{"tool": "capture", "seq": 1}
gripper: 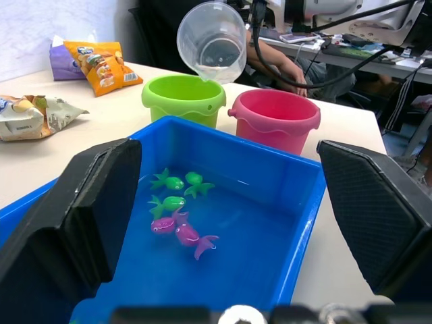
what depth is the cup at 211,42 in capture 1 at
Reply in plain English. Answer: 37 cm or so.
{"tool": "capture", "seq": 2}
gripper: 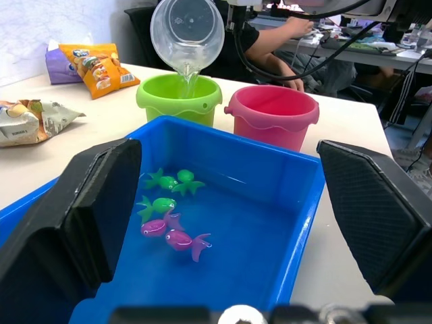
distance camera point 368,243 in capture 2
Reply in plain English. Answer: The camera is 7 cm from point 368,243 in capture 2.
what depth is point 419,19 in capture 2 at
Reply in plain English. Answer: 28 cm or so.
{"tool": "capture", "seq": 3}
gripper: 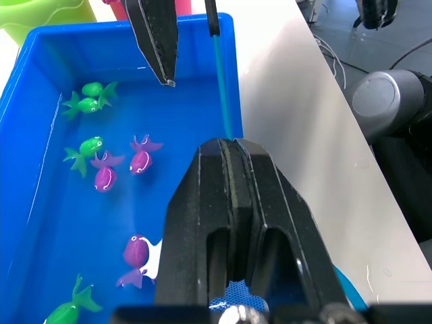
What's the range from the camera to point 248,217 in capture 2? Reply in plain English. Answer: 28 cm, roughly.
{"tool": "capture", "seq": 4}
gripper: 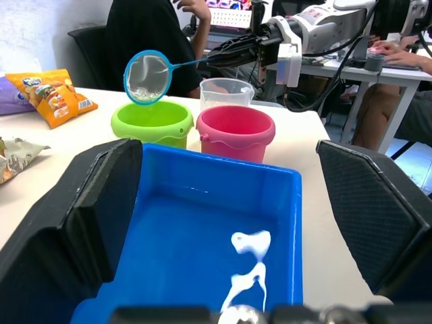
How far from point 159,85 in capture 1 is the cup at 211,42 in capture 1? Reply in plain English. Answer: The distance is about 10 cm.
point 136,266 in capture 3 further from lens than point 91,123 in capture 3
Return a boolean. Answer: False
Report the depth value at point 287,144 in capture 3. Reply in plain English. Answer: Looks like 29 cm.
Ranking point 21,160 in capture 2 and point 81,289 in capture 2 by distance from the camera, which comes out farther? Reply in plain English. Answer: It's point 21,160 in capture 2.
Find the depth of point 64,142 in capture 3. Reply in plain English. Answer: Approximately 26 cm.
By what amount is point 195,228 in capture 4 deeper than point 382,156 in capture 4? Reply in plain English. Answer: It's 24 cm farther away.
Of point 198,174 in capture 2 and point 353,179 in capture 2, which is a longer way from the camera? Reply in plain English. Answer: The more distant is point 198,174 in capture 2.
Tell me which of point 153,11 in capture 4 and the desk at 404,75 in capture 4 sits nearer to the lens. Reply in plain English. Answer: Pretty sure it's point 153,11 in capture 4.
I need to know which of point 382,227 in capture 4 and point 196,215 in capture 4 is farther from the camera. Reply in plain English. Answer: Point 196,215 in capture 4 is further.
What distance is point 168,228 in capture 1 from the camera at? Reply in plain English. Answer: Somewhere near 25 cm.
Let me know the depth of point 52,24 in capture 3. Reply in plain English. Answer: Approximately 28 cm.
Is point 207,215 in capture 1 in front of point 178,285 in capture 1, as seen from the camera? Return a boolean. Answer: False
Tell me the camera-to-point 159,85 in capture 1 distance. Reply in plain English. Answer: 39 cm.
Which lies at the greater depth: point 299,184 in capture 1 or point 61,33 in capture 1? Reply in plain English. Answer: Point 61,33 in capture 1, I'd say.
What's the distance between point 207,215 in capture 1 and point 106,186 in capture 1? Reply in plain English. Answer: Straight line: 22 cm.
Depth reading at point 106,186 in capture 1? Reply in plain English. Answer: Roughly 6 cm.
